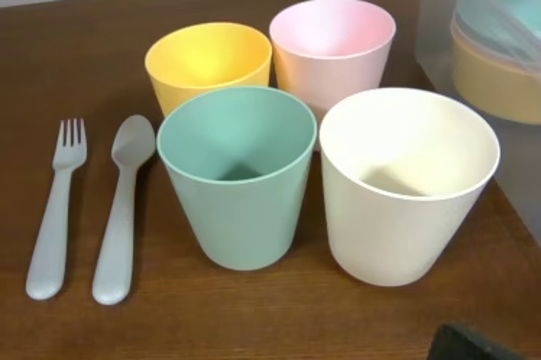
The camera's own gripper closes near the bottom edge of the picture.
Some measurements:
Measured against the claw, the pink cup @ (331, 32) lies right.
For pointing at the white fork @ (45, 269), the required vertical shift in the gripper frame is down.
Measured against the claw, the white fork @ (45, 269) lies left.
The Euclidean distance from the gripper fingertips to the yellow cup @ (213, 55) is 25.5cm.
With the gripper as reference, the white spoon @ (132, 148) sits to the left.
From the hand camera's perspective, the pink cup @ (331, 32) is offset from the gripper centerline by 2.5cm up.
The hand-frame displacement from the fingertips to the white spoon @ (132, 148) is 5.8cm left, 5.8cm down and 25.7cm forward.
